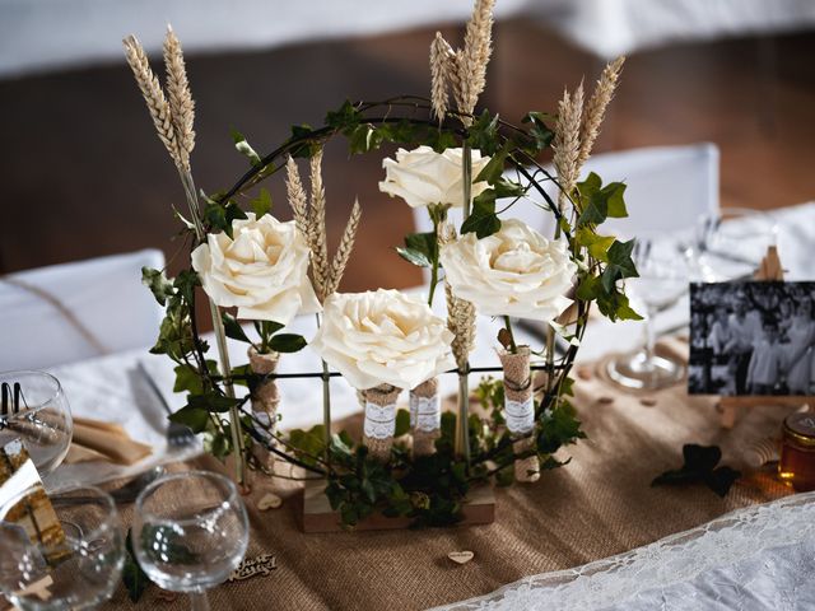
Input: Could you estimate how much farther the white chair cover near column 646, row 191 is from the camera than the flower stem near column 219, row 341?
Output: 0.73 m
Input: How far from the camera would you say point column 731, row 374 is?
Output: 1.49 m
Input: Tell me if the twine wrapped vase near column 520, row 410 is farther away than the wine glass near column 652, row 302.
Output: no
